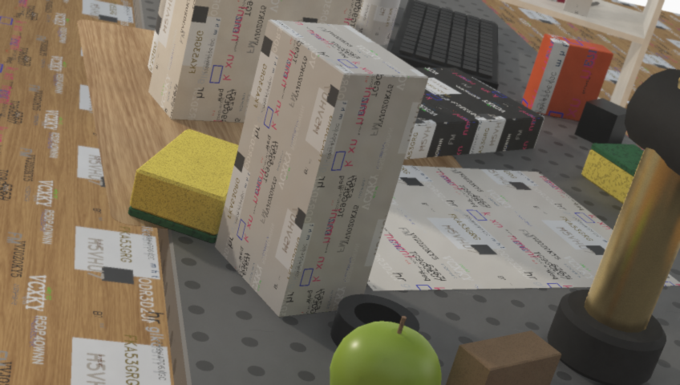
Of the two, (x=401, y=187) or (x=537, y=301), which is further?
(x=401, y=187)

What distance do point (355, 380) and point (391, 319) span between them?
124 mm

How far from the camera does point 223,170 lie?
0.800 m

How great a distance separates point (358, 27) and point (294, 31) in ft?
1.995

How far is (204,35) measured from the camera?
0.939 meters

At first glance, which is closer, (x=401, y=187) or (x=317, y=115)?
(x=317, y=115)

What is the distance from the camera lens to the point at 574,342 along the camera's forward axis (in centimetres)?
73.0

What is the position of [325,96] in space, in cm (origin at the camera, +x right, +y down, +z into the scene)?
(-0.8, -5.6, 65.5)

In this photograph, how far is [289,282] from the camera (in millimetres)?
694

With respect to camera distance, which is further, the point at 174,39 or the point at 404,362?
the point at 174,39

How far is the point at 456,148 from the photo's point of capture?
1059 mm

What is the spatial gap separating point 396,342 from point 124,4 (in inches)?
124.64

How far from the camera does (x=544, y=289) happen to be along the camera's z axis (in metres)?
0.842

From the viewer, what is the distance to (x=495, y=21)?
5.362ft

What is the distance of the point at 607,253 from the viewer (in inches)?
28.71

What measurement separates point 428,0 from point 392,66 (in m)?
0.997

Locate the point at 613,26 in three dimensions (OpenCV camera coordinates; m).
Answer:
(0.520, -0.315, 2.121)

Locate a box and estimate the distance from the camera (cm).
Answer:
[566, 76], 124.3 cm
